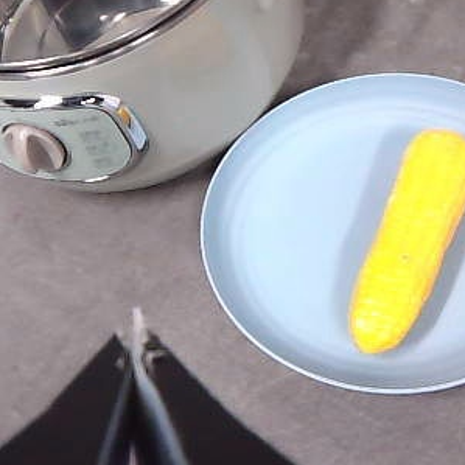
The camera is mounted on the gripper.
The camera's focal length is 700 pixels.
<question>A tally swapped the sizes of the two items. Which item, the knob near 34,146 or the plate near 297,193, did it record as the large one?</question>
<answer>The knob</answer>
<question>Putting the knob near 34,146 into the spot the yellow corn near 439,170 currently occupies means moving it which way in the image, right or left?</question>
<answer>Right</answer>
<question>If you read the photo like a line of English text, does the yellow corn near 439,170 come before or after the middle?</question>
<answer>After</answer>
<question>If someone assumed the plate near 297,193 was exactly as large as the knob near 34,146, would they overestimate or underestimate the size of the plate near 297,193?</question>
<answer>Underestimate</answer>
